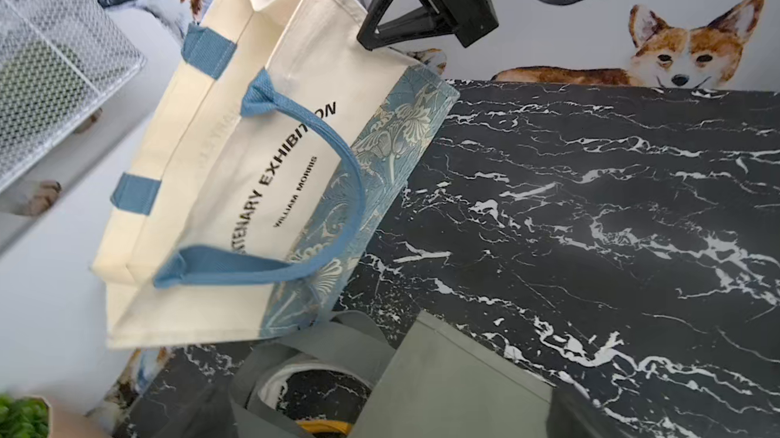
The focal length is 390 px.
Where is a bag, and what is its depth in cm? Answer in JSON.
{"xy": [241, 227], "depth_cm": 37.3}
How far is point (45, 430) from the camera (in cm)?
42.4
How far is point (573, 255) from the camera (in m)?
0.467
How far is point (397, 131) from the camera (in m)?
0.415
